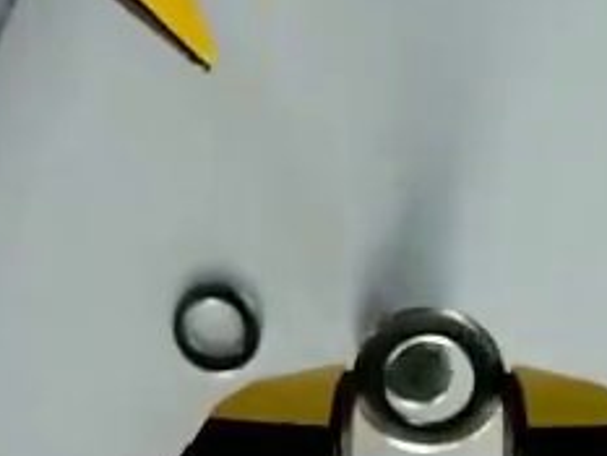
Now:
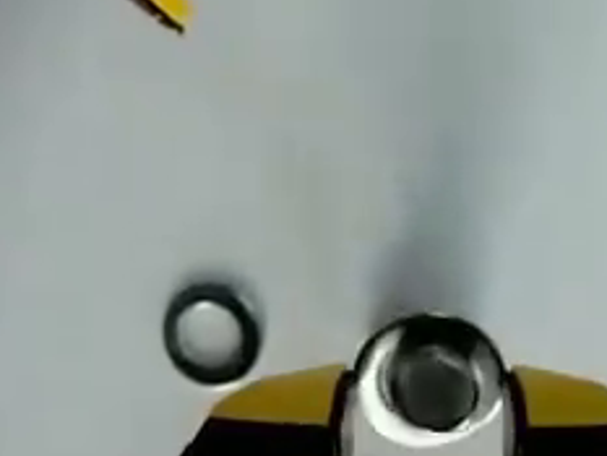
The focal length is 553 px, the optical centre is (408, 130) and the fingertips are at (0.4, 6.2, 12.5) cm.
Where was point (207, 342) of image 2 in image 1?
[212, 334]
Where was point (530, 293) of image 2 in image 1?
[512, 294]
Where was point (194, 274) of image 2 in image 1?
[199, 274]
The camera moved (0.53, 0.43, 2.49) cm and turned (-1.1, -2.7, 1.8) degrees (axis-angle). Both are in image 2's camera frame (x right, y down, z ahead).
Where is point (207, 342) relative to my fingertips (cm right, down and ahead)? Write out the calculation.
Match in image 1: (212, 334)
Lens distortion: large, but it mostly cancels out here
Corrected for the turn = (212, 334) rotated by (1.1, 2.7, -1.8) degrees = (248, 325)
Parallax in x = 248 - 207 = 41 px
Pixels from centre = 248 - 408 = -160 px
Depth = (focal length * move right - pixels from centre * move ahead) / parallax = (553 * 0.53 - (-160) * 2.49) / 41 = (293.09 - (-398.4)) / 41 = 691.49 / 41 = 16.9 cm
Right of the camera ~ -6.8 cm
Down from the camera ~ 7.2 cm
Offset = (right, down, depth) - fingertips = (-6.8, 7.2, 16.9) - (0.4, 6.2, 12.5) = (-7.2, 1.0, 4.4) cm
If I closed now, would that point be between the fingertips? no
